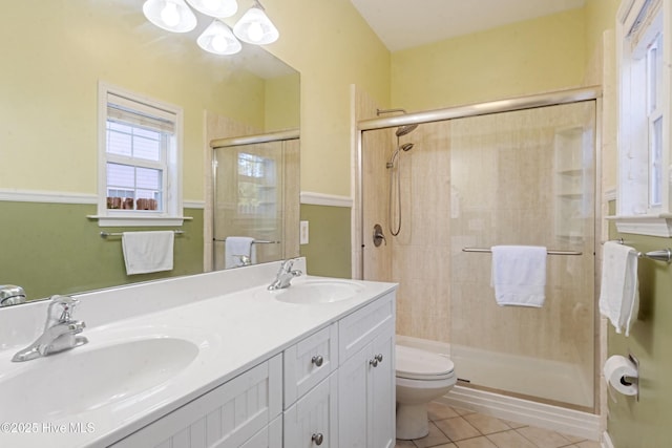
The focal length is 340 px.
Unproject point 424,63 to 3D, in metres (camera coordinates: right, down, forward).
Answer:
(0.76, -1.37, 2.91)

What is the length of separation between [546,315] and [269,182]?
6.86ft

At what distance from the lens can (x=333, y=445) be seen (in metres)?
1.09

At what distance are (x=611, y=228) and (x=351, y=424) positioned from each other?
155 cm

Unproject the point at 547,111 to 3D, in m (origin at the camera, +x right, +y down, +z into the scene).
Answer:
(1.44, -0.77, 2.33)

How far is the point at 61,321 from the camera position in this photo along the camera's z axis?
79cm

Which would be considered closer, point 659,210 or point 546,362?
point 659,210

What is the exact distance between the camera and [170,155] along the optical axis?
1190 millimetres

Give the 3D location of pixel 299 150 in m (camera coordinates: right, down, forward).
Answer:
(-0.19, -0.39, 1.84)

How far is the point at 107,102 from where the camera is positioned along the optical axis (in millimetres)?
993

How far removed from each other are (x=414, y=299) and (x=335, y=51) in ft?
6.47

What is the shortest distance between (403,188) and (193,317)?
85.3 inches

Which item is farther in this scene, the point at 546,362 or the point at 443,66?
the point at 443,66

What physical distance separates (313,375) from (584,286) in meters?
2.02

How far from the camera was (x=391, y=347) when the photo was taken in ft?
5.12

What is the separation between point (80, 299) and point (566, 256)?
2.57 meters

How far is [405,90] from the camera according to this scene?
2.99m

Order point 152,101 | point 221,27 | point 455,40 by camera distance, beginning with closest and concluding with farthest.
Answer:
1. point 152,101
2. point 221,27
3. point 455,40

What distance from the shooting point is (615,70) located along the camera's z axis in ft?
5.43

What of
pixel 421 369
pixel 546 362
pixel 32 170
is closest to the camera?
pixel 32 170

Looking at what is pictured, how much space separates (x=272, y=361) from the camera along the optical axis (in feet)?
2.67

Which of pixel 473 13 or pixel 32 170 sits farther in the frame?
pixel 473 13

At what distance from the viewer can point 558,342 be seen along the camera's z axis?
2.33m
